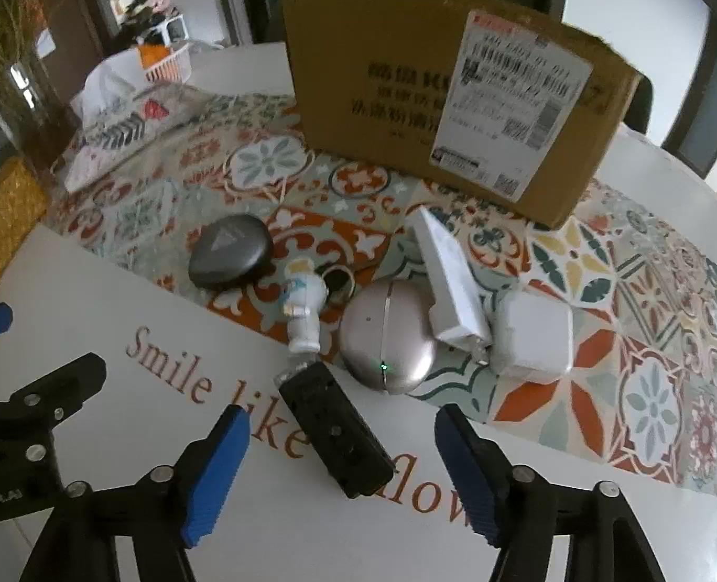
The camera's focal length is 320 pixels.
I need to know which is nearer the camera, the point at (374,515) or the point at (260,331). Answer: the point at (374,515)
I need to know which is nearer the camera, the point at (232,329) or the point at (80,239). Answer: the point at (232,329)
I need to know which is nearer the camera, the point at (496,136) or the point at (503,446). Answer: the point at (503,446)
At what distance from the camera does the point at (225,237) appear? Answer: roughly 0.192 m
